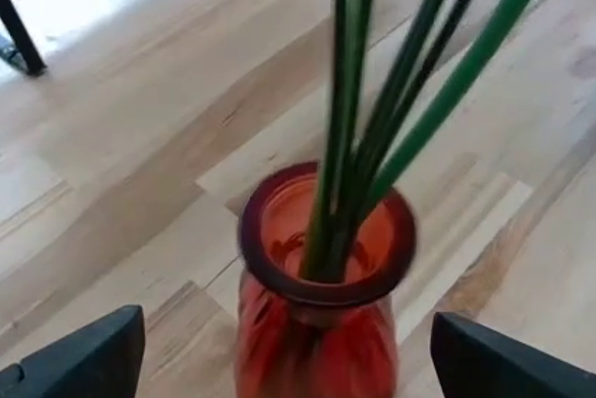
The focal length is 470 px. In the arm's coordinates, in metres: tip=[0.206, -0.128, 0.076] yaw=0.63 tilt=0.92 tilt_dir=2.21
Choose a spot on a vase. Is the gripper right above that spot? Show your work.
Vase: pixel (315, 364)
Where the gripper would land: (296, 333)
Error right in the image: about 0.007 m
Error up in the image: about 0.000 m
Image right, in the arm's axes = (cos(yaw), sin(yaw)) = (cos(0.63), sin(0.63)) = (0.808, 0.589)
Image up, in the arm's axes = (-sin(yaw), cos(yaw)) = (-0.589, 0.808)
Move = error right * image right + error up * image up = 0.007 * (0.808, 0.589) + 0.000 * (-0.589, 0.808) = (0.006, 0.004) m
Target = tip + move = (0.206, -0.128) + (0.006, 0.004) = (0.212, -0.124) m
Length of the move = sqrt(0.006^2 + 0.004^2) = 0.007 m
Lined up (within 0.02 m)? 0.007 < 0.02, so yes
